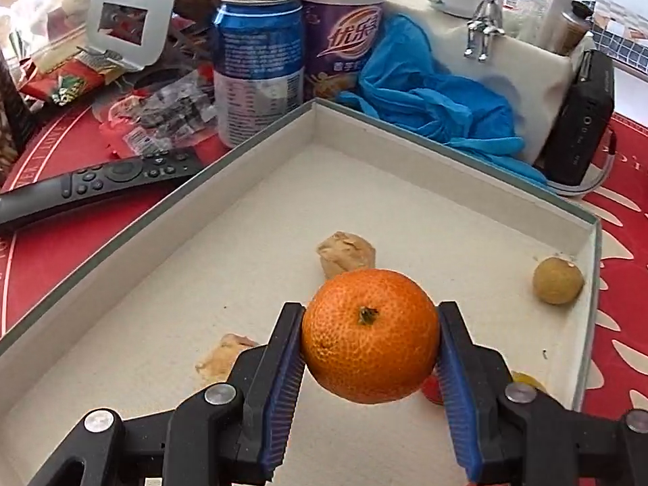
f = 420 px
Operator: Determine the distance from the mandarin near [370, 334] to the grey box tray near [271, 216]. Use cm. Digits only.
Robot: 15.3
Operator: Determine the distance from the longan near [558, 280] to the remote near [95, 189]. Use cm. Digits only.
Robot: 27.5
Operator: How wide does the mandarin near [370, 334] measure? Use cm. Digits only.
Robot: 3.6
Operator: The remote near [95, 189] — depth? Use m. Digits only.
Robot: 0.218
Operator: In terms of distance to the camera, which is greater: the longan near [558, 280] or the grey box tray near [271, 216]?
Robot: grey box tray
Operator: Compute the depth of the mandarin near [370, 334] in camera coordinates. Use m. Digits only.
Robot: 0.097
